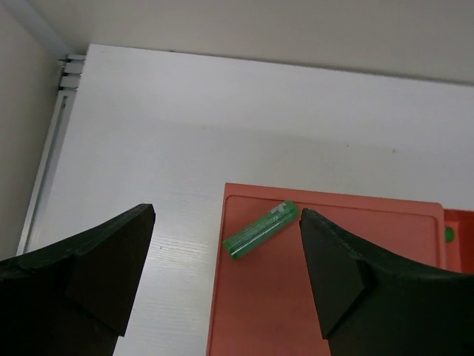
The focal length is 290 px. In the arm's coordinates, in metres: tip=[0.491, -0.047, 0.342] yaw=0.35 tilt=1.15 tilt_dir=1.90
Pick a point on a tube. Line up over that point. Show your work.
Tube: pixel (261, 230)
Spot straight below the gripper: (226, 232)
Offset right in the image: about 0.029 m
Offset up in the image: about 0.001 m
Image right, in the arm's axes = (cos(yaw), sin(yaw)) = (cos(0.35), sin(0.35)) = (0.939, 0.343)
Image up, in the arm's axes = (-sin(yaw), cos(yaw)) = (-0.343, 0.939)
Move = offset right * image right + offset up * image up = 0.029 * (0.939, 0.343) + 0.001 * (-0.343, 0.939) = (0.027, 0.011) m
New position = tip + move = (0.491, -0.047) + (0.027, 0.011) = (0.518, -0.036) m
Distance to move = sqrt(0.027^2 + 0.011^2) = 0.029 m
Already lined up (within 0.02 m)? 0.029 >= 0.02, so no
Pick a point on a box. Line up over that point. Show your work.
Box: pixel (252, 311)
Spot straight below the gripper: (226, 232)
Offset right in the image: about 0.021 m
Offset up in the image: about -0.064 m
Image right, in the arm's axes = (cos(yaw), sin(yaw)) = (cos(0.35), sin(0.35)) = (0.939, 0.343)
Image up, in the arm's axes = (-sin(yaw), cos(yaw)) = (-0.343, 0.939)
Move = offset right * image right + offset up * image up = 0.021 * (0.939, 0.343) + (-0.064) * (-0.343, 0.939) = (0.042, -0.053) m
New position = tip + move = (0.491, -0.047) + (0.042, -0.053) = (0.533, -0.100) m
Distance to move = sqrt(0.042^2 + (-0.053)^2) = 0.068 m
Already lined up (within 0.02 m)? 0.068 >= 0.02, so no
